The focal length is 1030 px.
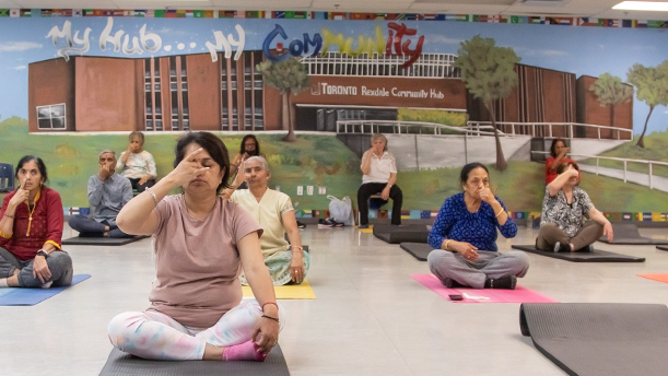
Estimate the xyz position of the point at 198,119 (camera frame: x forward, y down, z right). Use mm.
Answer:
(14315, -925, -1850)

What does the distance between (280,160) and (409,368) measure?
10.1 metres

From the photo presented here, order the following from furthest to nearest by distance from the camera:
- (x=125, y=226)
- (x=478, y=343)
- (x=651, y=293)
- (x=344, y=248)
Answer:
(x=344, y=248) > (x=651, y=293) > (x=478, y=343) > (x=125, y=226)

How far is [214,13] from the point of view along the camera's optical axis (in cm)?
1407

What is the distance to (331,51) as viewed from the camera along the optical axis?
1430 centimetres

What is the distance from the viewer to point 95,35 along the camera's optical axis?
14.1 meters

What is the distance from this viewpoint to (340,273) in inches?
309

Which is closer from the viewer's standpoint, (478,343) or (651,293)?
(478,343)

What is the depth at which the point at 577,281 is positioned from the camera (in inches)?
295

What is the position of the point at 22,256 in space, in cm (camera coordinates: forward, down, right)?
(697, 46, -208)

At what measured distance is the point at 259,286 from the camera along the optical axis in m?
3.94

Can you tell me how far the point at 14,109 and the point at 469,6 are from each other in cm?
621

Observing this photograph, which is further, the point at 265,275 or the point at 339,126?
the point at 339,126

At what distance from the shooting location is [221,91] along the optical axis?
14251 mm

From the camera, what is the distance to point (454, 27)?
14.3m

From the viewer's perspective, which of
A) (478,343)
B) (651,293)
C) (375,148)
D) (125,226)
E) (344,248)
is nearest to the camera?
(125,226)

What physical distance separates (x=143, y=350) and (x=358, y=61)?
10.5 metres

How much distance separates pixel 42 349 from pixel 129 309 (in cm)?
134

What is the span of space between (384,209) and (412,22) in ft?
8.51

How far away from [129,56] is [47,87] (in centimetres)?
118

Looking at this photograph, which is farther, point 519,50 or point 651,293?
point 519,50

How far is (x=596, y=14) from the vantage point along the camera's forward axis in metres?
14.1

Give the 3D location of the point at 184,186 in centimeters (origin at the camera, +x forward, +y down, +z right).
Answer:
(413, 0, -59)
